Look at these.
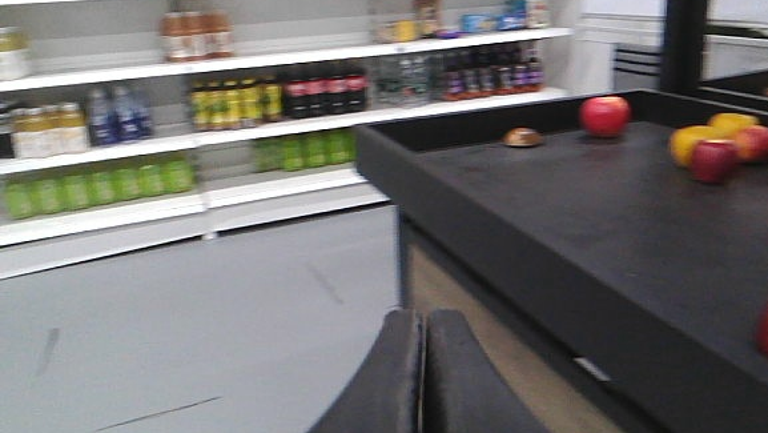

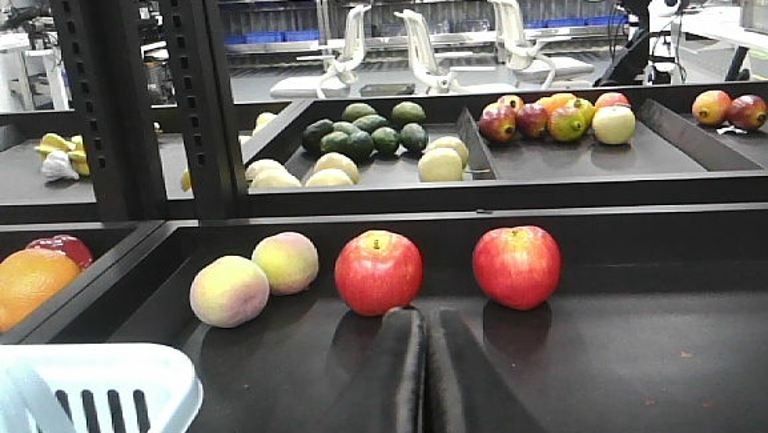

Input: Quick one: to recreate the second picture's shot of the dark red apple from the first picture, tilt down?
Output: no
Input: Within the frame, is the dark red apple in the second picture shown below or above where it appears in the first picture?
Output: below
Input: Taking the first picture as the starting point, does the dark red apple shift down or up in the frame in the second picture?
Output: down
